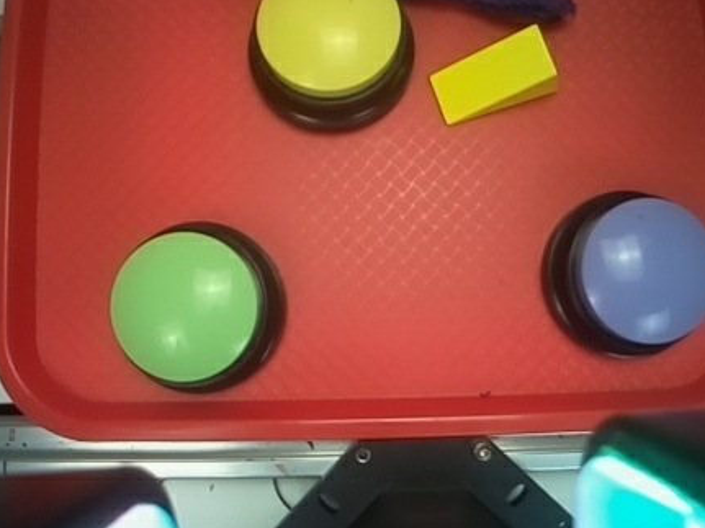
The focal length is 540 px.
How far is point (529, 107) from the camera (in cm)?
29.0
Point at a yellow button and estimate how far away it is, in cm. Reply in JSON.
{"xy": [329, 26], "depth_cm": 25.1}
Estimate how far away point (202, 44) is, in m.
0.29
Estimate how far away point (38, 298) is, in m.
0.28
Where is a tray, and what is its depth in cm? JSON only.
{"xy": [380, 259], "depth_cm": 28.3}
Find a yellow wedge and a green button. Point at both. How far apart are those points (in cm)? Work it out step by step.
Yellow wedge: at (498, 74), depth ≈ 27.9 cm
Green button: at (188, 309), depth ≈ 24.3 cm
Gap in the image plane ≈ 19.2 cm
Depth gap = 27.9 − 24.3 = 3.6 cm
Distance = √(gap in the image plane² + depth gap²) = √(19.2² + 3.6²) = 19.5 cm
